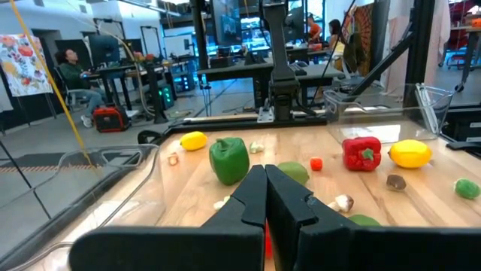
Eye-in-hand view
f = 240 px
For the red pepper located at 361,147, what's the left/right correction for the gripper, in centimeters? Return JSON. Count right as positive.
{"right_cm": 21.2}

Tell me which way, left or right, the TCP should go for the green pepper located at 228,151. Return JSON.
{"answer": "left"}

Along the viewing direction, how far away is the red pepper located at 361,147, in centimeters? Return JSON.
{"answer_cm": 45.4}

